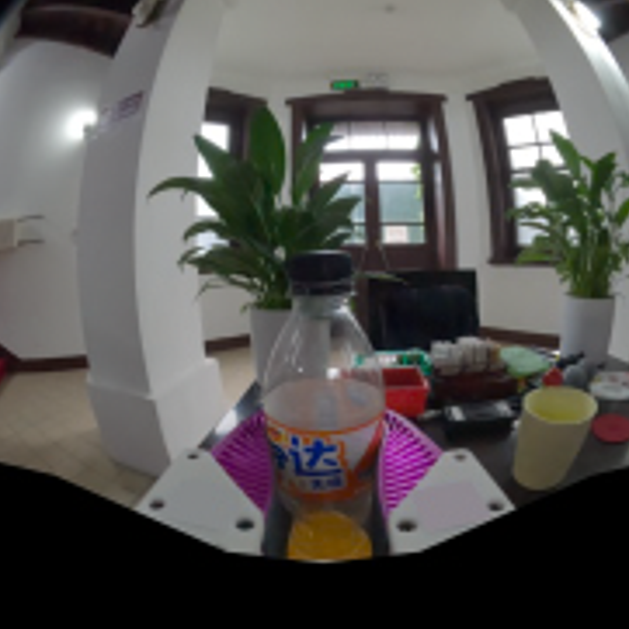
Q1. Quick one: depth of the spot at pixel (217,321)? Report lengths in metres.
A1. about 3.509 m

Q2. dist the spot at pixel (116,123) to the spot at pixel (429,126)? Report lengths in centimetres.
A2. about 347.8 cm

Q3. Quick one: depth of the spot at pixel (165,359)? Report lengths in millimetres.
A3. about 1250 mm

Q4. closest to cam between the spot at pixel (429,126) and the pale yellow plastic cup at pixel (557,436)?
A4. the pale yellow plastic cup at pixel (557,436)

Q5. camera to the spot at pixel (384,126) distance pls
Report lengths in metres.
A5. about 3.306 m

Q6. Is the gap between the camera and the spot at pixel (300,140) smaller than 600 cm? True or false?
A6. true

